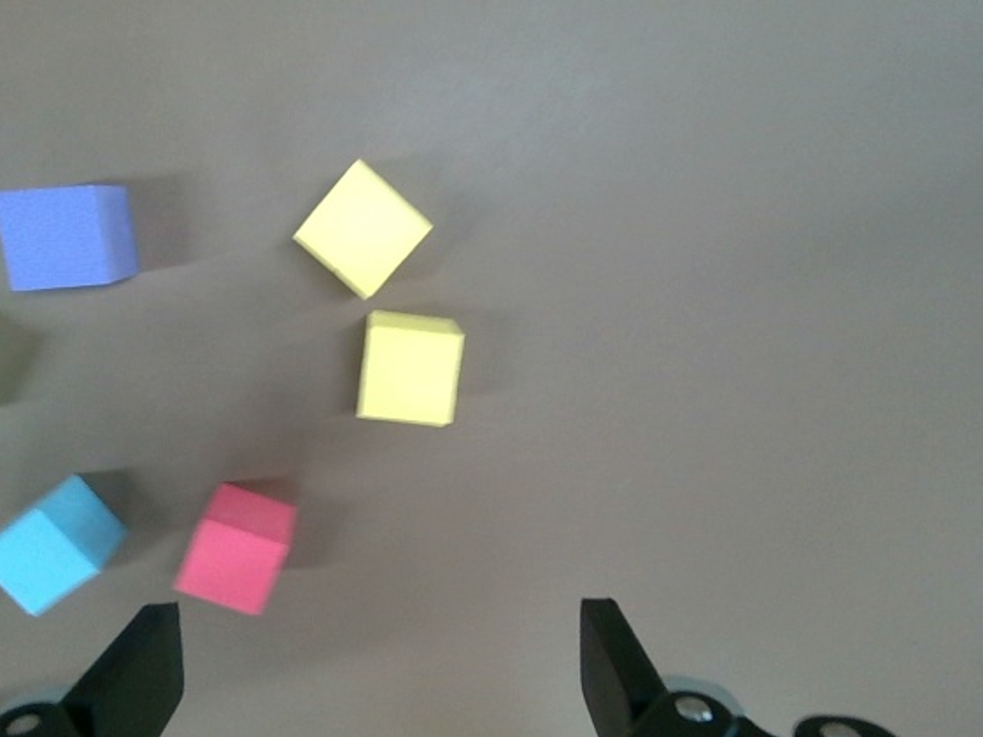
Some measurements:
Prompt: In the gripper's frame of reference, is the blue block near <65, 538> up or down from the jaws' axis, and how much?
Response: Down: 9.0 centimetres.

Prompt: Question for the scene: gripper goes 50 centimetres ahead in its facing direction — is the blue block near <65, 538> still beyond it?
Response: No.

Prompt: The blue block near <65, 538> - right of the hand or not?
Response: No.

